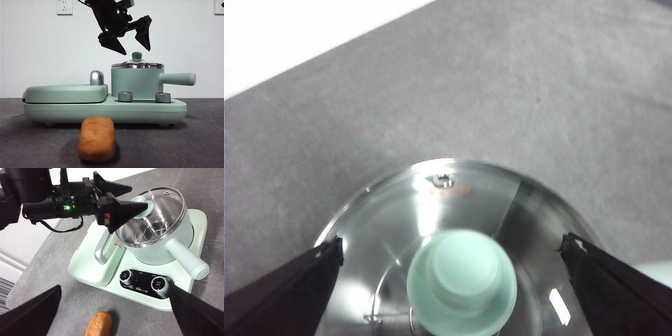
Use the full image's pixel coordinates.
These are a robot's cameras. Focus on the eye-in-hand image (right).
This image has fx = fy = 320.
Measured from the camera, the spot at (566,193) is 36 centimetres away.
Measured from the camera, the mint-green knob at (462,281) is 12 centimetres away.
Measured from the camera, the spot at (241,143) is 38 centimetres away.
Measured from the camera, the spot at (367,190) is 18 centimetres away.
